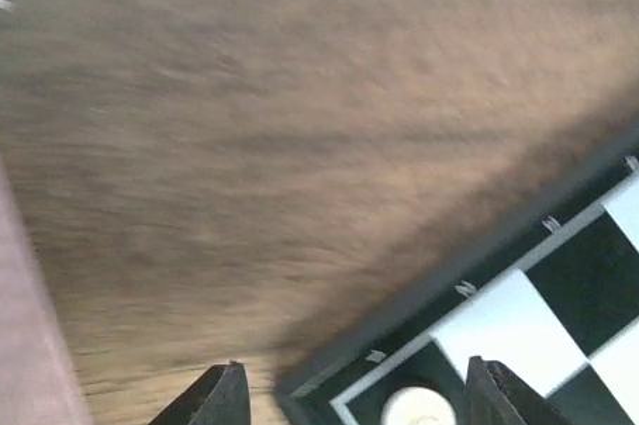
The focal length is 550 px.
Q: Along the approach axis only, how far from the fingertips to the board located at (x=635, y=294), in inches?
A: Approx. 2.3 inches.
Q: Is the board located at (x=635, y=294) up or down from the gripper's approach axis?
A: Shift down.
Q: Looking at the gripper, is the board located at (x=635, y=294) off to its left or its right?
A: Confirmed: right.
